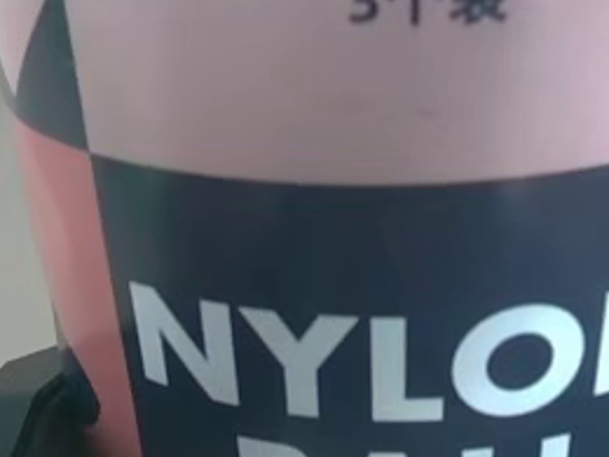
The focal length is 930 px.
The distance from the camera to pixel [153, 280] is 6 centimeters.
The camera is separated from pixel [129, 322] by 6 centimeters.
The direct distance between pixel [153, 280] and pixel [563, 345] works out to 3 centimeters.
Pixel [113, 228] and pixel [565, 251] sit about 3 centimeters from each other.
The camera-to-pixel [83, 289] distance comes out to 6 centimeters.
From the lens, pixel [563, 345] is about 6 centimeters away.
